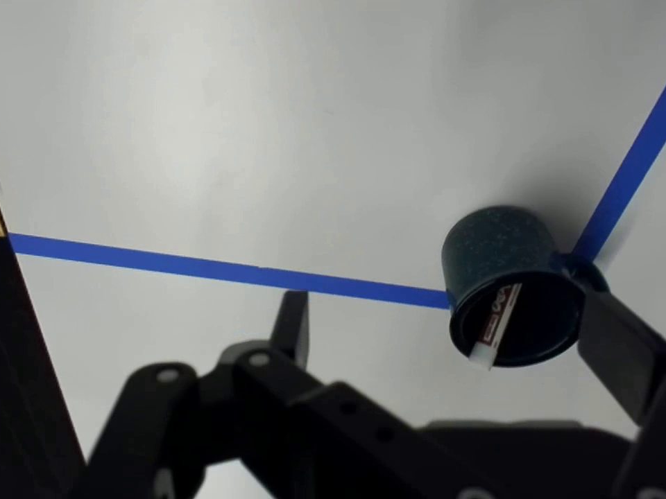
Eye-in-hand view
<question>what depth is the marker at (x=498, y=321) at
[meters]</question>
<answer>0.388</answer>
<question>Compute the depth of the mug at (x=497, y=247) in camera coordinates. [meters]</question>
<answer>0.379</answer>
<question>How far are the marker at (x=498, y=321) and the mug at (x=497, y=247) from each other, in meters?</question>
<answer>0.058</answer>
<question>Find the depth of the spot at (x=543, y=474). [meters]</question>
<answer>0.083</answer>
